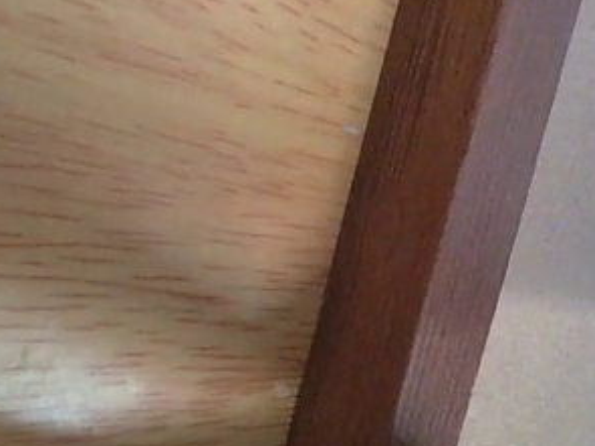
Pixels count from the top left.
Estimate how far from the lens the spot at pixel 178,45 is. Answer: 7.8 centimeters
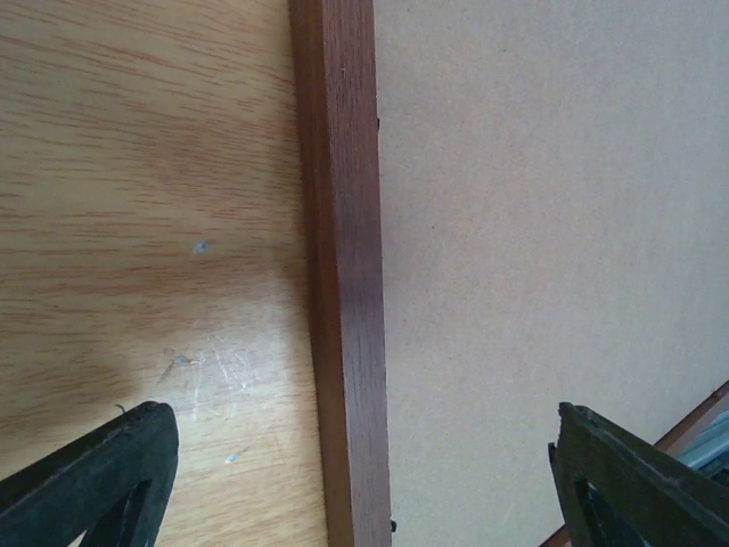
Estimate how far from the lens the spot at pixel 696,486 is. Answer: 6.1 centimeters
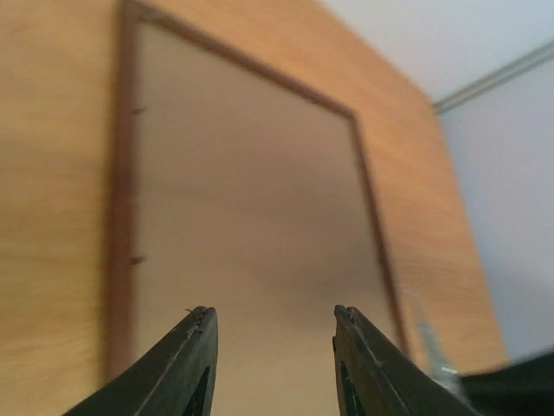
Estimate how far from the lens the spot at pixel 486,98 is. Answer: 78.7 centimeters
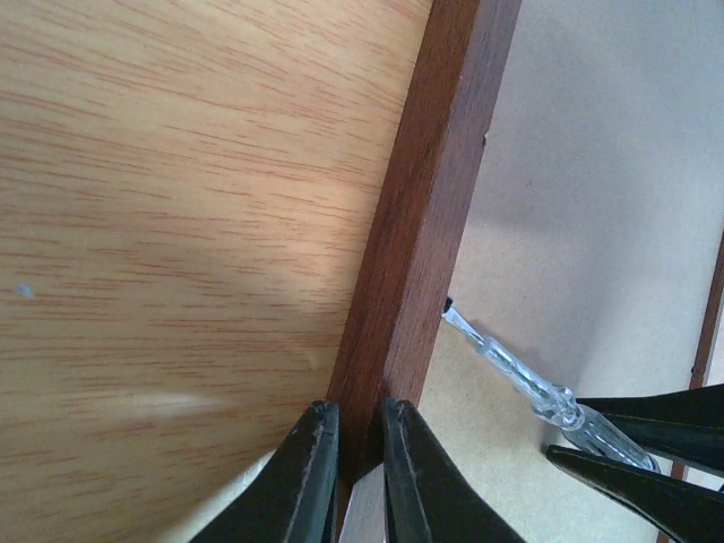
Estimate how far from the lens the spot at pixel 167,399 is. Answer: 7.9 centimeters
